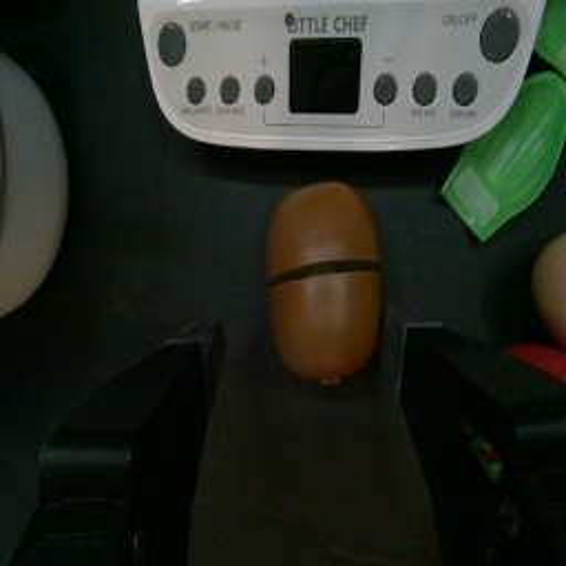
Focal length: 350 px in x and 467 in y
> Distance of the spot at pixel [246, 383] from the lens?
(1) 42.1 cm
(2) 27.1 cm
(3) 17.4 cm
3
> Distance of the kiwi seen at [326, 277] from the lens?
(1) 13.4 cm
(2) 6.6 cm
1
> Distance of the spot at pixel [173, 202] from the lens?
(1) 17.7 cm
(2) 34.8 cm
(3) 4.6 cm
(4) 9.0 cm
1
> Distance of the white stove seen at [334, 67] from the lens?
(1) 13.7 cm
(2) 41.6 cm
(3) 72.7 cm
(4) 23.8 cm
1
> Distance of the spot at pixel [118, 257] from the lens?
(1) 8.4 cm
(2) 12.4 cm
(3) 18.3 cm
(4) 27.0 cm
3
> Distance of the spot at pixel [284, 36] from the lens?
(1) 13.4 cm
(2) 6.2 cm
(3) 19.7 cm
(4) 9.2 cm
1
